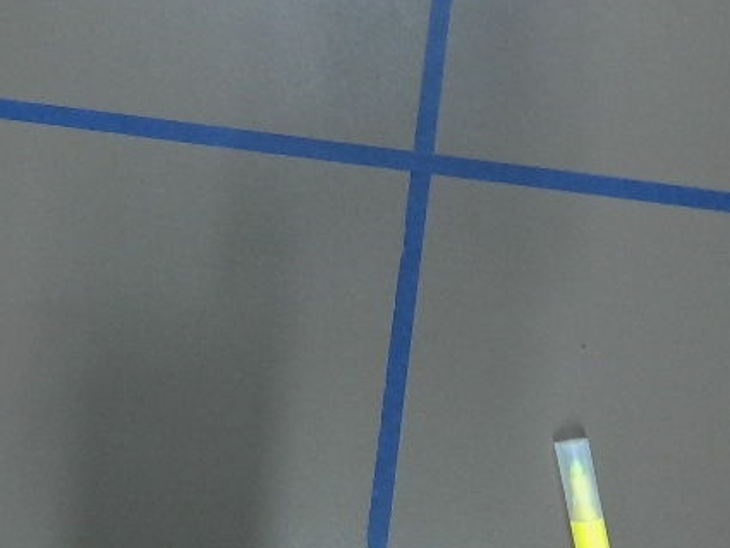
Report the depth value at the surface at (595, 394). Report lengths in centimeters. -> 38 centimeters
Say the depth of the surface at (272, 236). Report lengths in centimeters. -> 38 centimeters
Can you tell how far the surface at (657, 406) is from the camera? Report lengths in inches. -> 15 inches
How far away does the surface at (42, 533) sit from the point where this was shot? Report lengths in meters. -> 0.37 meters
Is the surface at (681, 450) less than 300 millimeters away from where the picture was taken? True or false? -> false
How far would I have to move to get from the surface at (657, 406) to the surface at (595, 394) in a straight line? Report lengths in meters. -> 0.03 meters
